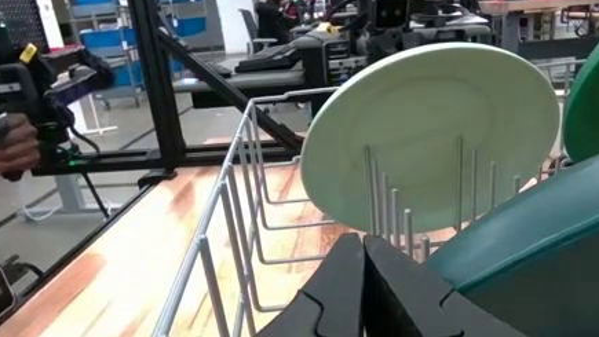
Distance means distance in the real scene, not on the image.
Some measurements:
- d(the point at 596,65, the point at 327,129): 0.260 m
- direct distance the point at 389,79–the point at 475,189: 0.138 m
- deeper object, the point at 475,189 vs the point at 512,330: the point at 475,189
